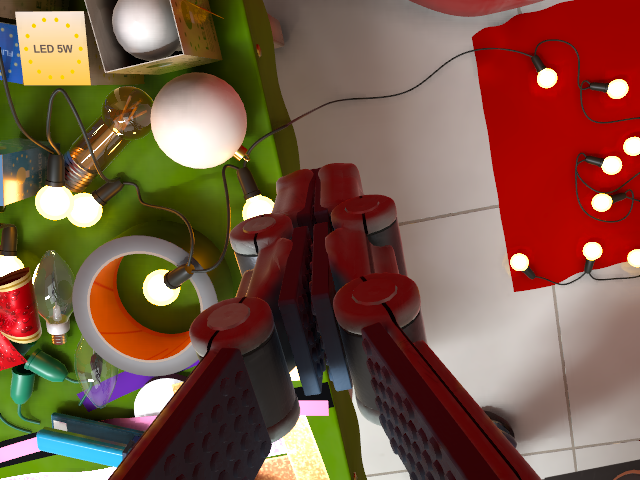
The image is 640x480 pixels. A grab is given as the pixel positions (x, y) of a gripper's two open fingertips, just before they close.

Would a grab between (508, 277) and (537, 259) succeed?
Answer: Yes

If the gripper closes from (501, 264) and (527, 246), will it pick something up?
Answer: Yes

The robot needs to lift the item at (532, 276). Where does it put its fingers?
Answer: [[506, 273], [533, 251]]

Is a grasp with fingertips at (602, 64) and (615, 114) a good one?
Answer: Yes

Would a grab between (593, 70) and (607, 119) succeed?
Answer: No

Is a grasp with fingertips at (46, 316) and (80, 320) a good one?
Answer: Yes

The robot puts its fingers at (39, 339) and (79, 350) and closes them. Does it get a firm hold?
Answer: No

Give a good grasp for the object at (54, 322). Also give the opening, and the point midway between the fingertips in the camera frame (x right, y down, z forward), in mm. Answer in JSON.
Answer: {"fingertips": [[43, 315], [83, 326]], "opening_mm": 32, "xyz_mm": [-199, 63, 467]}

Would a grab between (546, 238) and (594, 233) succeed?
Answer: No

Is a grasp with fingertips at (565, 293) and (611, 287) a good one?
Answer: No

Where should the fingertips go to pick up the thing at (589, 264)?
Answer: [[565, 257], [613, 254]]

